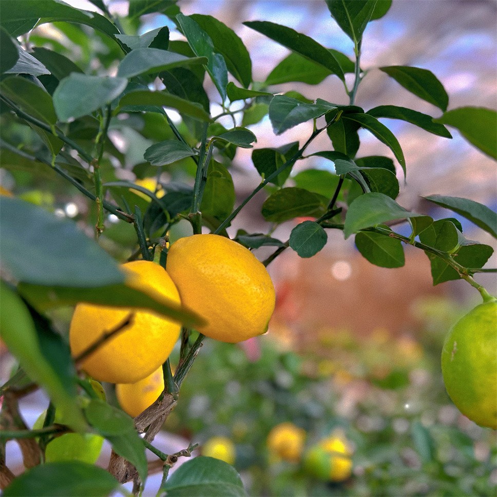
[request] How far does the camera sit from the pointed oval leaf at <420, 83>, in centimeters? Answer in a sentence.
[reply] The depth of the pointed oval leaf at <420, 83> is 52.4cm.
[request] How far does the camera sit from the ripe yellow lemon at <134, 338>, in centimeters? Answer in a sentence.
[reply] The depth of the ripe yellow lemon at <134, 338> is 41.8cm.
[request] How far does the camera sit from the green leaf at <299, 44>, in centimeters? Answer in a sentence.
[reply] The depth of the green leaf at <299, 44> is 51.0cm.
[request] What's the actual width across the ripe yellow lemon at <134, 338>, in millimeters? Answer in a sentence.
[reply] From the image, the width of the ripe yellow lemon at <134, 338> is estimated at 69mm.
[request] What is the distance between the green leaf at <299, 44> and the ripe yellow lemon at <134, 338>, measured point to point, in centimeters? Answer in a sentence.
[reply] The estimated distance from the ripe yellow lemon at <134, 338> to the green leaf at <299, 44> is 22.7cm.
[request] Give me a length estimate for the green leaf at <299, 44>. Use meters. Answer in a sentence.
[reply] The estimated length of the green leaf at <299, 44> is 0.074m.
